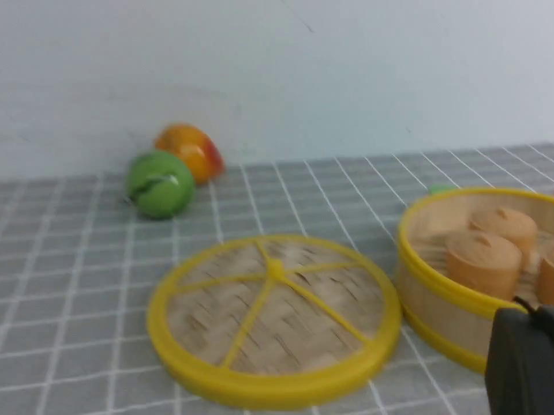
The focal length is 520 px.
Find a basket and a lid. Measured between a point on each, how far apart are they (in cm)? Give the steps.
Basket: at (448, 310), depth: about 40.6 cm
Lid: at (273, 313), depth: about 41.4 cm
Difference across the image: about 13.7 cm
Depth difference = 41.4 - 40.6 = 0.8 cm
Distance = sqrt(difference across the image^2 + depth difference^2) = sqrt(13.7^2 + 0.8^2) = 13.7 cm
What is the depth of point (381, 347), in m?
0.407
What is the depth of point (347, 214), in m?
0.638
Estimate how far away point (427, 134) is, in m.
0.826
